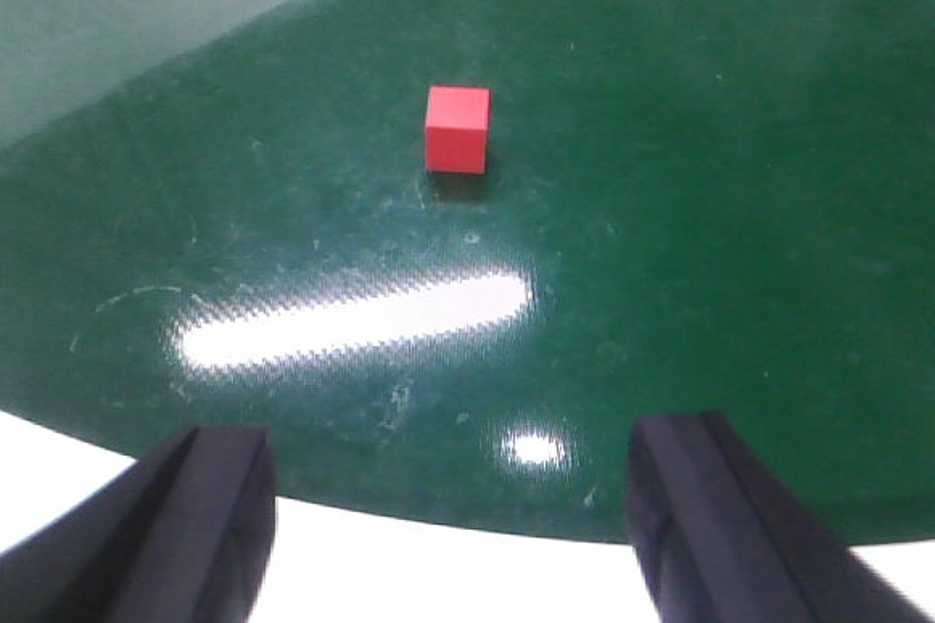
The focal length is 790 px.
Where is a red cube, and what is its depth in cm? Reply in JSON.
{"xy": [457, 129], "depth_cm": 43.8}
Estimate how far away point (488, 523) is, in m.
0.33
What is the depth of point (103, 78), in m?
0.51
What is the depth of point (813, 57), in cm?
53.1
